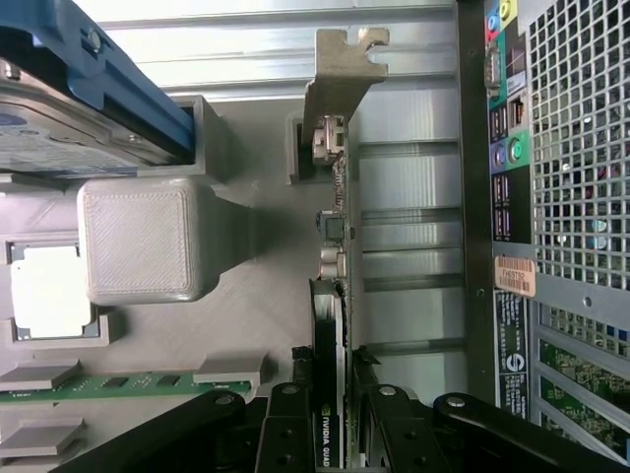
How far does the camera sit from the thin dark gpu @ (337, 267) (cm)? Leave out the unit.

14.6

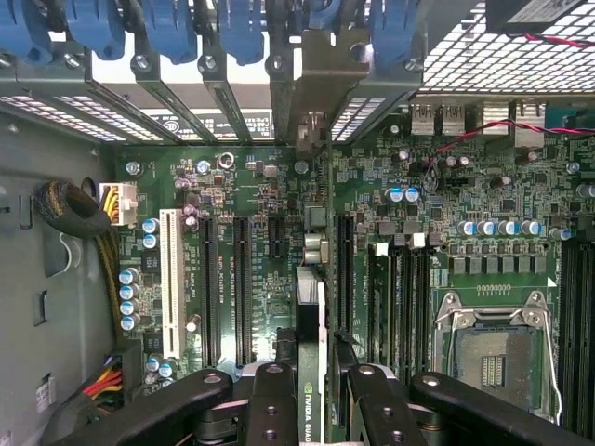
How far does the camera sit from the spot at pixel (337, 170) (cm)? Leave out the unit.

22.2

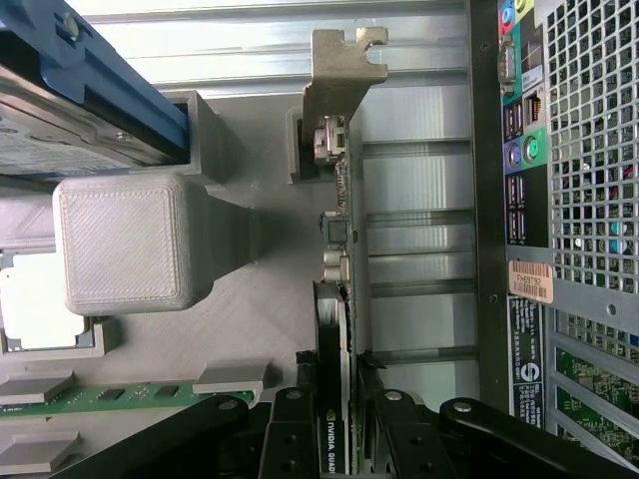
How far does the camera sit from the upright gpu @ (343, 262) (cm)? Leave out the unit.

14.2

